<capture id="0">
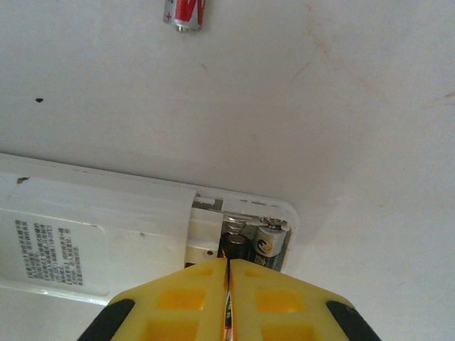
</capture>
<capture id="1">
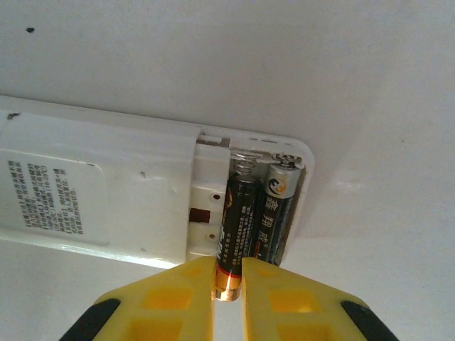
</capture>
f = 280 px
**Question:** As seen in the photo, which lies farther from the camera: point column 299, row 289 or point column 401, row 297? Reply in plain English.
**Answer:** Point column 401, row 297 sits farther back.

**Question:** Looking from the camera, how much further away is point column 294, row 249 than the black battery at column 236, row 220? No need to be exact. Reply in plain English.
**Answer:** Roughly 2 centimetres farther from the camera.

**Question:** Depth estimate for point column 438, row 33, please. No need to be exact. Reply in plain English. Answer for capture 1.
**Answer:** 7 centimetres, roughly.

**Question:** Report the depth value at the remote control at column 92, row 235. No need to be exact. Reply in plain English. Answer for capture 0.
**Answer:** Estimated at 9 centimetres.

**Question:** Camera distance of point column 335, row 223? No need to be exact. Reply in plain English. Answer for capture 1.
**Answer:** I'd say 10 centimetres.

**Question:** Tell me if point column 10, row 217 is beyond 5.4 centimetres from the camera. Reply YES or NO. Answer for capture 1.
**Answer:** YES

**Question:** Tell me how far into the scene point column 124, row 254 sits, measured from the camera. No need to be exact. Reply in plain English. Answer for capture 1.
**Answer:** Maybe 9 centimetres.

